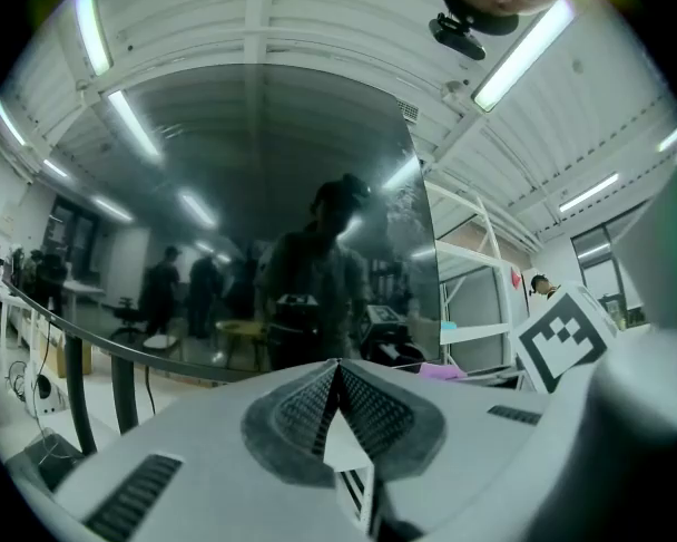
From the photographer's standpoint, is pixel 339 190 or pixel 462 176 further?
pixel 462 176

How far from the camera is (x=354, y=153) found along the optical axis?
0.264 meters

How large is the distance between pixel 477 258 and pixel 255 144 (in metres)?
1.144

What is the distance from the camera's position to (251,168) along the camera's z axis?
7.86 inches

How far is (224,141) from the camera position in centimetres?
19.7

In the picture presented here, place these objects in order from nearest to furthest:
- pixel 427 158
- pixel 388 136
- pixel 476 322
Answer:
1. pixel 388 136
2. pixel 476 322
3. pixel 427 158

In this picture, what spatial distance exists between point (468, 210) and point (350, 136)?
1.237 m

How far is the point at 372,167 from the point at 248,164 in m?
0.199

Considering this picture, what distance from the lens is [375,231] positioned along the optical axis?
0.773 feet

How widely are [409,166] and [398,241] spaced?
187mm

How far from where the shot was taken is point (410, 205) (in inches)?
10.69

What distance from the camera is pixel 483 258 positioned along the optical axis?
2.800 feet

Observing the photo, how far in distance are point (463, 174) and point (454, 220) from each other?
47.90 inches

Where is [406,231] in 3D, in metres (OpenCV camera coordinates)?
(0.109, -0.063, 0.254)

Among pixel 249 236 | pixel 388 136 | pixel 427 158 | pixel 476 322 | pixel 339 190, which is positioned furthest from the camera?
pixel 427 158

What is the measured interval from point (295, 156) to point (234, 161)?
91 mm

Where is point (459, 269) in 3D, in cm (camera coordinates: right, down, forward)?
(88.9, -1.8, 108.9)

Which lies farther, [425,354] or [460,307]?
[460,307]

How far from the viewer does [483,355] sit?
0.988 m

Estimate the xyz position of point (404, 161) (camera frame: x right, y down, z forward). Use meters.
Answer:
(0.136, -0.227, 0.301)

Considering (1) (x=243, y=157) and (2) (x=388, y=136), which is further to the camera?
(2) (x=388, y=136)

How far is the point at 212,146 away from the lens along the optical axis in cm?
18.8

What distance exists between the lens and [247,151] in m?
0.205
